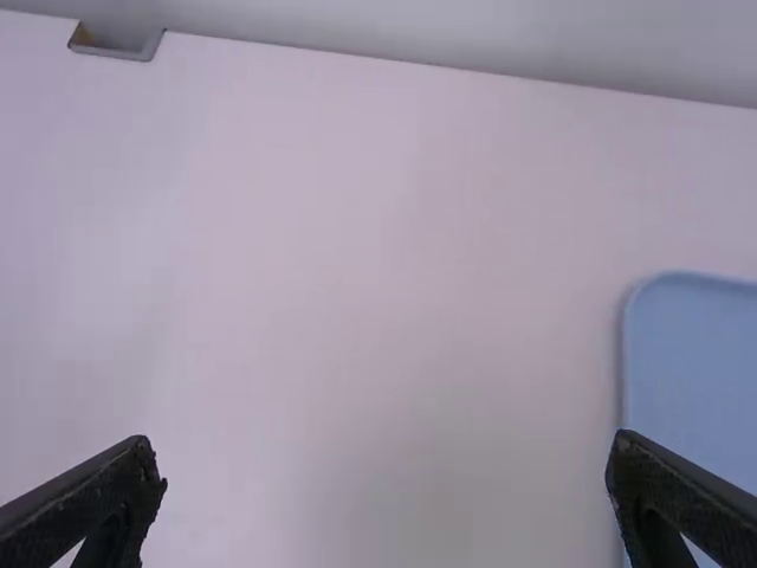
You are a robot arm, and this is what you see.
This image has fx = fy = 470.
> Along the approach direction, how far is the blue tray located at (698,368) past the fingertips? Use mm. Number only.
134
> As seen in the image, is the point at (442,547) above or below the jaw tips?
below
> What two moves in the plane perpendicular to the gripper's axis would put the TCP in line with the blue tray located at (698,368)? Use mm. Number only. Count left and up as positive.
(-169, -73)
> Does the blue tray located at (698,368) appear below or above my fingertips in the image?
above
